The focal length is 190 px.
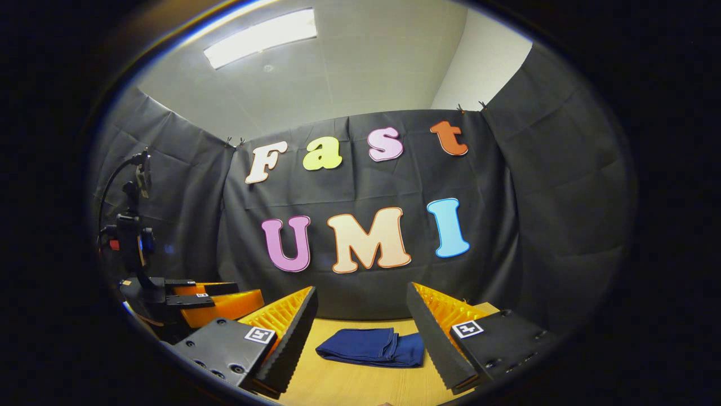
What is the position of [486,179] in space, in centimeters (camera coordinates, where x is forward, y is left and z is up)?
(82.1, -69.4, 17.5)

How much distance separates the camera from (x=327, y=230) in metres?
0.84

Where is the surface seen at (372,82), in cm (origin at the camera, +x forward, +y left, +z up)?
(176.3, -13.1, 178.6)

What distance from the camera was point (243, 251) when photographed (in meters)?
0.85

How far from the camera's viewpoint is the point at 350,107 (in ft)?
7.32

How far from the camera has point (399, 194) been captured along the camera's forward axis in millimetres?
854

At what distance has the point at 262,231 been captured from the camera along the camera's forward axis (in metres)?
0.87

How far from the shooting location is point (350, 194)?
2.866 ft

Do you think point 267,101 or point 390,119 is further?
point 267,101

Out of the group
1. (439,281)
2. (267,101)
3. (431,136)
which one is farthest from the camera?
(267,101)

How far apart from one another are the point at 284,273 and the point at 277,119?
257.1 cm

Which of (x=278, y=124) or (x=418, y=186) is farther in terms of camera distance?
(x=278, y=124)

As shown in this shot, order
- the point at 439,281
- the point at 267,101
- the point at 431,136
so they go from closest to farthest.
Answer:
the point at 439,281
the point at 431,136
the point at 267,101

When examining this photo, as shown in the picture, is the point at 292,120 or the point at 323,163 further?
the point at 292,120

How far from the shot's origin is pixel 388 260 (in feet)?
2.52

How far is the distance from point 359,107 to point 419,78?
1.00 meters

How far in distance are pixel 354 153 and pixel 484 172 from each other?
2.469ft

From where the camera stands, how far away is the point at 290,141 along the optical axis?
102.4 cm

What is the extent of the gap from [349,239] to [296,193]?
0.40 meters

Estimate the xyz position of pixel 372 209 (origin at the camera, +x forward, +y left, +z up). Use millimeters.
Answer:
(841, -51, -11)

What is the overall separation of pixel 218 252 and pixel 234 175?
60.8 centimetres

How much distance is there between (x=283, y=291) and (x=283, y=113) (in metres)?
2.59

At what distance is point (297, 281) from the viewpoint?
2.572 feet
